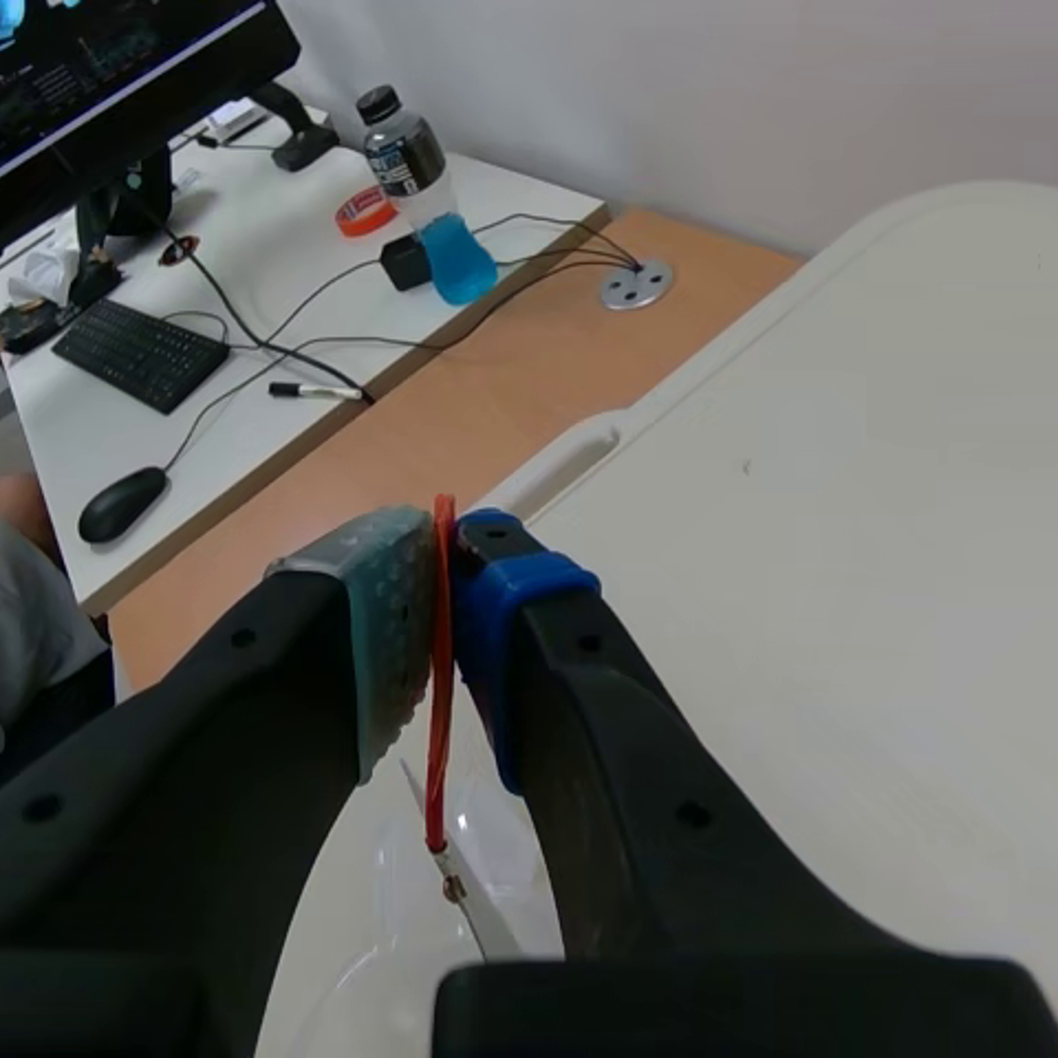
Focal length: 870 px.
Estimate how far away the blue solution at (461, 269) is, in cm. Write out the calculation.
Physical size ~ 8.9 cm
Endpoints: (430, 223), (479, 296)
Size in the image = sqrt((479 - 430)**2 + (296 - 223)**2) = 88 px
Distance = focal length * physical size / size in the image = 870 * 8.9 / 88 = 88.0 cm
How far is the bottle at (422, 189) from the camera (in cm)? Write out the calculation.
Physical size ~ 22.4 cm
Endpoints: (373, 90), (477, 299)
Size in the image = sqrt((477 - 373)**2 + (299 - 90)**2) = 233 px
Distance = focal length * physical size / size in the image = 870 * 22.4 / 233 = 83.6 cm
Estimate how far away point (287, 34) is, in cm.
114.1
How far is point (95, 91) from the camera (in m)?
1.068
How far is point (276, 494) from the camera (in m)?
0.848
